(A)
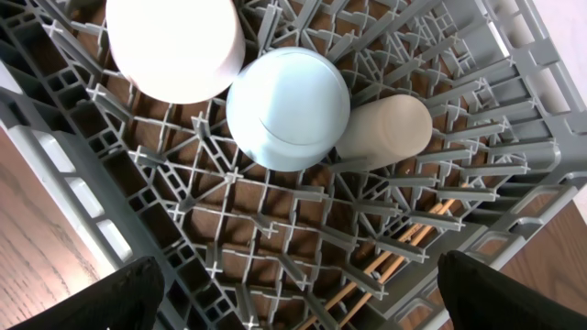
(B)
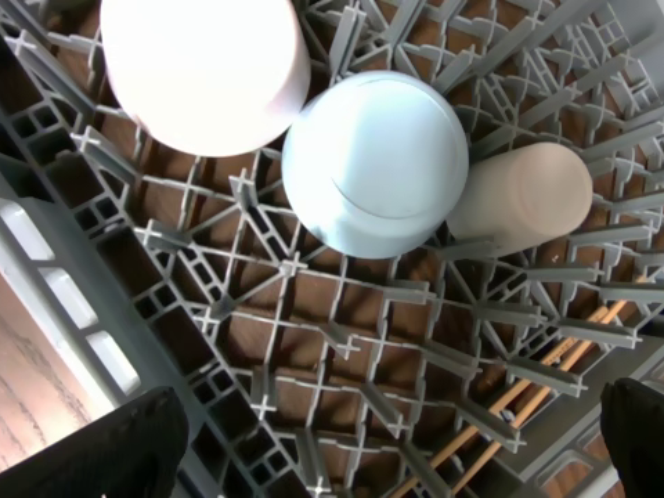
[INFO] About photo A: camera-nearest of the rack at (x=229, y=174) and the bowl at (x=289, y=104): the bowl
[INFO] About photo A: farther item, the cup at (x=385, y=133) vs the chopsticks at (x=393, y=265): the chopsticks
